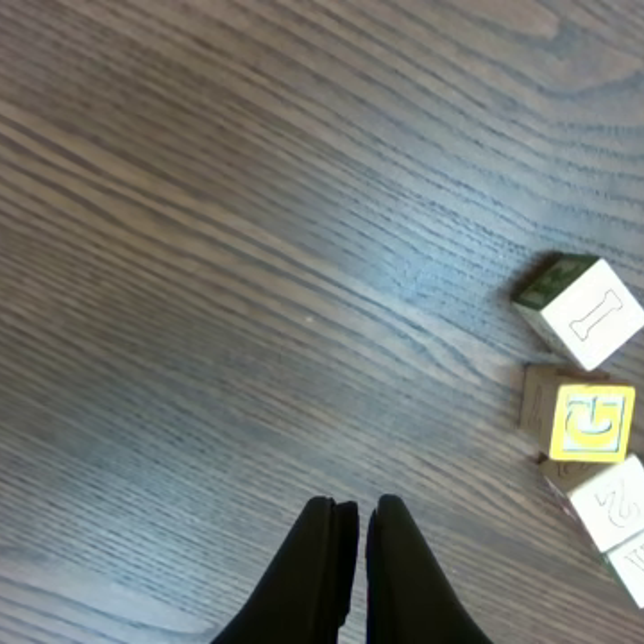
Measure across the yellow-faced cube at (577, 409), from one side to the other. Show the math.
Physical size ≈ 3.2 cm
Opposite edges: (571, 460), (582, 375)
Size in pixels = √((582 - 571)² + (460 - 375)²) = 86 px
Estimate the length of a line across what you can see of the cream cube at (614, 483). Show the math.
Physical size ≈ 3.2 cm
Opposite edges: (570, 510), (643, 466)
Size in pixels = √((643 - 570)² + (510 - 466)²) = 85 px
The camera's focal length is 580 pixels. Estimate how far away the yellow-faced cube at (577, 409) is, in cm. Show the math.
Distance = focal length × physical size / size in pixels = 580 × 3.2 / 86 = 21.6 cm
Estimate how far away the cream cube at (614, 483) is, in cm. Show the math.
Distance = focal length × physical size / size in pixels = 580 × 3.2 / 85 = 21.8 cm
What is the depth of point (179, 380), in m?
0.23
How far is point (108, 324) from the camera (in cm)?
22.5
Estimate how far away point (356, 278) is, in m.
0.23
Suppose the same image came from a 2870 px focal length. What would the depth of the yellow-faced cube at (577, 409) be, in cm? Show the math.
Distance = focal length × physical size / size in pixels = 2870 × 3.2 / 86 = 106.8 cm
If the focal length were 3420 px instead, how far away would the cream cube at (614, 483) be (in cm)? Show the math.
Distance = focal length × physical size / size in pixels = 3420 × 3.2 / 85 = 128.8 cm
